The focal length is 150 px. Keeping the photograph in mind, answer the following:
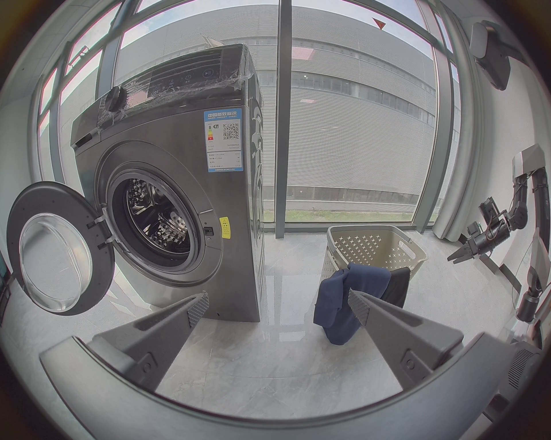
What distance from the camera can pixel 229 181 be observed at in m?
0.268

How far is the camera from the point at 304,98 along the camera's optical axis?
809mm

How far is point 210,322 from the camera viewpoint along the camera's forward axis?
0.534 m

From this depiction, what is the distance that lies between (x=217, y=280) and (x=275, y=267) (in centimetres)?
49.6

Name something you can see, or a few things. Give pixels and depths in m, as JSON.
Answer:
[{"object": "washing machine", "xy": [229, 200], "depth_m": 0.285}, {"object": "small yellow sticker", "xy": [225, 228], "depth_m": 0.316}, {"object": "white label", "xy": [223, 139], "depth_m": 0.232}]

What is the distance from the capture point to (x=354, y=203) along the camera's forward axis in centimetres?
118.0

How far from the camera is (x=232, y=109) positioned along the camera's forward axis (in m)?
0.208

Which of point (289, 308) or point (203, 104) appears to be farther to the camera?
point (289, 308)

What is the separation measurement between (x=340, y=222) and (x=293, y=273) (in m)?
0.703

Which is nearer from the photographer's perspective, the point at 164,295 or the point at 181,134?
the point at 181,134

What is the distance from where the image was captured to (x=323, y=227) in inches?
45.77

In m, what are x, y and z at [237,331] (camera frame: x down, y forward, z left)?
(0.461, 0.512, 0.156)

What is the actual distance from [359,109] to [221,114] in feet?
3.648

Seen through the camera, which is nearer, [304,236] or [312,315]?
[312,315]

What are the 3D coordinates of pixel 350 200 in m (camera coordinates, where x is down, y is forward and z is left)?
(-0.158, 1.166, -0.634)

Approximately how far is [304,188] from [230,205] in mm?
901

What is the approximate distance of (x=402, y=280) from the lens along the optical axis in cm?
38.0

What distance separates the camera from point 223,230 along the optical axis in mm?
318
